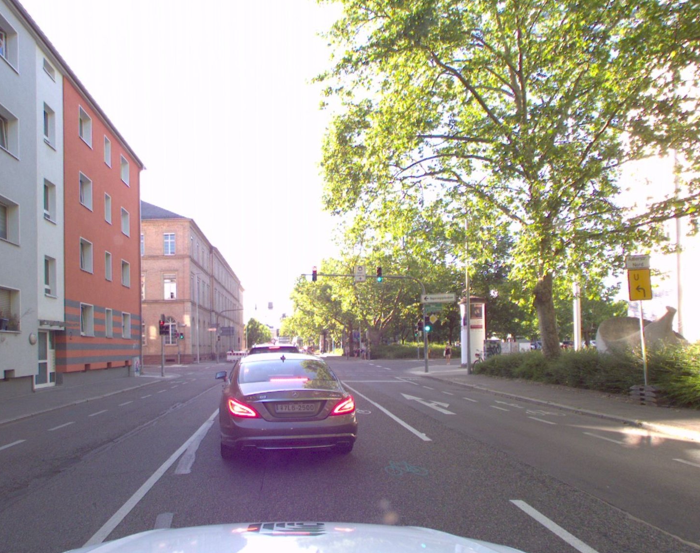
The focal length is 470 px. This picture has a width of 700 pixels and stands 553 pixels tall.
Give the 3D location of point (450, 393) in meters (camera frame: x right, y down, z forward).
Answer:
(3.11, 3.78, 15.58)

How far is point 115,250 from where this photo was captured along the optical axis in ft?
74.5

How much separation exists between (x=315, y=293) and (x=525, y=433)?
64798 mm

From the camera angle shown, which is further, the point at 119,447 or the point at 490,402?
the point at 490,402

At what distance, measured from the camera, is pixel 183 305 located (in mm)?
42760

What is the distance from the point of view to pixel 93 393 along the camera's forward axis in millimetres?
15072

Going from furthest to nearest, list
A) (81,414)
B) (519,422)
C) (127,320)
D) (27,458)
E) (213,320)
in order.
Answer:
(213,320)
(127,320)
(81,414)
(519,422)
(27,458)

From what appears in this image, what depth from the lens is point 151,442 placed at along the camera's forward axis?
7.18 metres

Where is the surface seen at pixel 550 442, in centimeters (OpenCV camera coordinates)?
(306, 259, 766)

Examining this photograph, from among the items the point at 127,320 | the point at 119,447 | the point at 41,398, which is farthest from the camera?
the point at 127,320

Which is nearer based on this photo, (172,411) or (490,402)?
(172,411)

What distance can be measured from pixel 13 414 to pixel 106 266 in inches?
510

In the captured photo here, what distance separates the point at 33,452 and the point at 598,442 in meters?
8.83

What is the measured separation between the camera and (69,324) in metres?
15.7

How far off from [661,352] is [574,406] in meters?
2.36

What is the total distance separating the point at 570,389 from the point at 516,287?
15.8ft

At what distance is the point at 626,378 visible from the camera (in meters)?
13.0

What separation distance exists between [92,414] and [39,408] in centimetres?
216

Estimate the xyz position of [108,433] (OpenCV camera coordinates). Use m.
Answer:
(-4.64, 2.93, 8.16)

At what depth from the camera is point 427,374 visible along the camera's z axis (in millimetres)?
25597

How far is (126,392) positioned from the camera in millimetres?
16366

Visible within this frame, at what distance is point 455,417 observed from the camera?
10.2 metres

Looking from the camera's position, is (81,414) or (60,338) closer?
(81,414)
